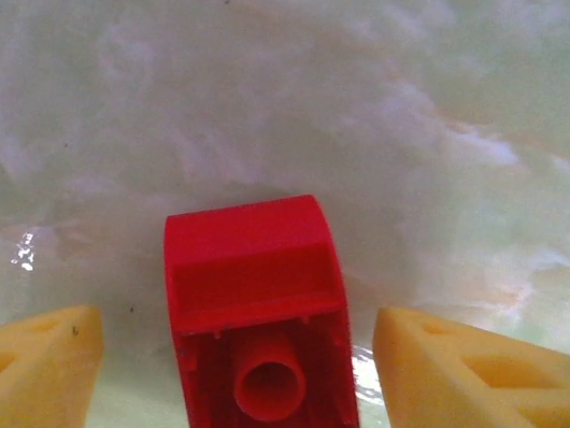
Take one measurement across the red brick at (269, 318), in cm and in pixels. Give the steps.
Actual size ~ 3.1 cm
Endpoints: (172, 331), (348, 309)
Size in the image = sqrt((348 - 172)**2 + (331 - 309)**2) = 177 px
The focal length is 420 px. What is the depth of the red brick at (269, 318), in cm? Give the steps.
Depth = focal length * actual size / size in the image = 420 * 3.1 / 177 = 7.4 cm
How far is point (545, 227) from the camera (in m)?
0.10
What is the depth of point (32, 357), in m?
0.07
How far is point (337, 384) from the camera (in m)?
0.08
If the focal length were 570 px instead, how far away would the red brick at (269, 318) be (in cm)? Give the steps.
Depth = focal length * actual size / size in the image = 570 * 3.1 / 177 = 10.0 cm
